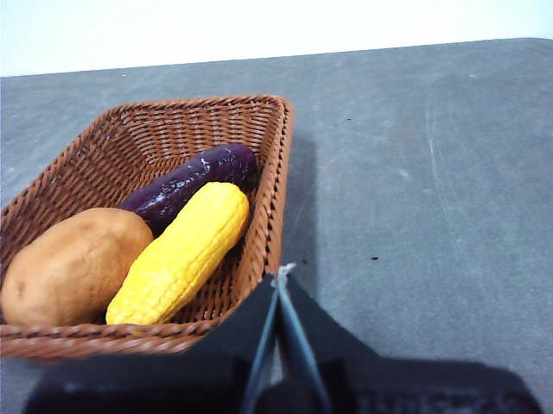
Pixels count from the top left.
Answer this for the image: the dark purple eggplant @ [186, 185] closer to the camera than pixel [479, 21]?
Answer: yes
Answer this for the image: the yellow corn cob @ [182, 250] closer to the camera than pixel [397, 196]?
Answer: yes
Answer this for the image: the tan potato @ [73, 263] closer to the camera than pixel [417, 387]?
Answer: no
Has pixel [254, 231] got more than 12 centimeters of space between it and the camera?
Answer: yes
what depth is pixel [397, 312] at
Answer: roughly 10.1 inches
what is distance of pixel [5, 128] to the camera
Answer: roughly 21.5 inches
